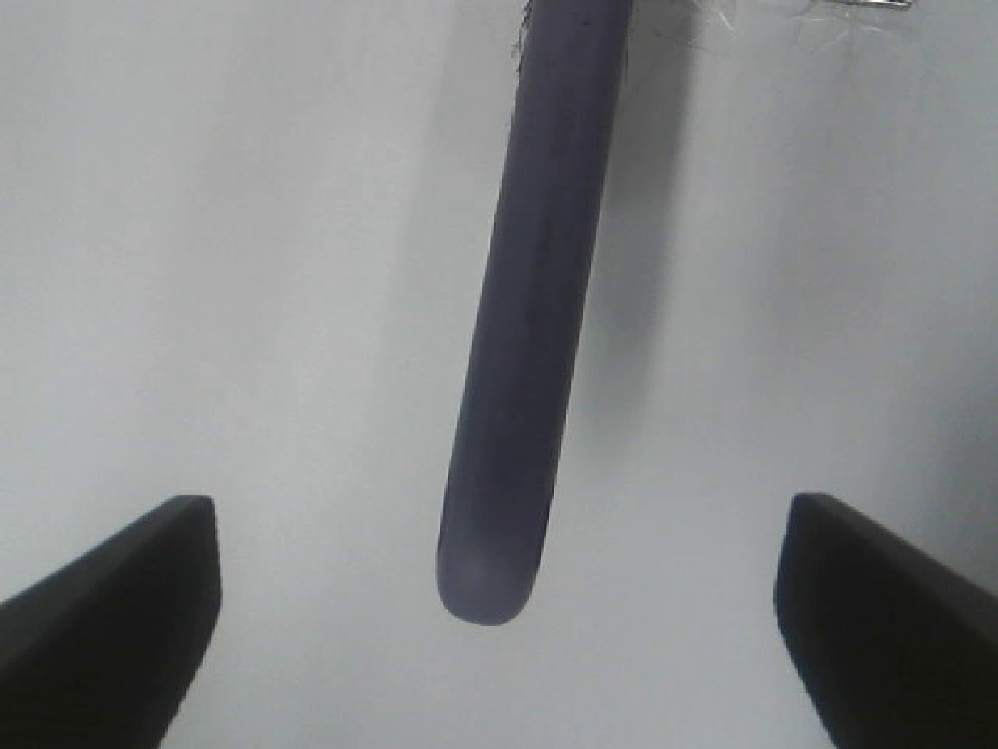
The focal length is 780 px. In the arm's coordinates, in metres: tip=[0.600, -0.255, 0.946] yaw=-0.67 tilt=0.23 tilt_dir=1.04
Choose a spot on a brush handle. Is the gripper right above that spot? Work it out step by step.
Brush handle: pixel (510, 425)
Where the gripper would land: (502, 431)
Gap right in the picture ≈ 0.002 m
Gap up in the picture ≈ 0.001 m
Picture right, in the arm's axes = (cos(yaw), sin(yaw)) = (cos(-0.67), sin(-0.67)) = (0.784, -0.621)
Picture up, in the arm's axes = (-sin(yaw), cos(yaw)) = (0.621, 0.784)
Move = gap right × picture right + gap up × picture up = 0.002 × (0.784, -0.621) + 0.001 × (0.621, 0.784) = (0.002, 0.000) m
Goal = tip + move = (0.600, -0.255) + (0.002, 0.000) = (0.602, -0.255) m
Length of the move = √(0.002² + 0.000²) = 0.002 m
Lined up (within 0.02 m)? 0.002 < 0.02, so yes
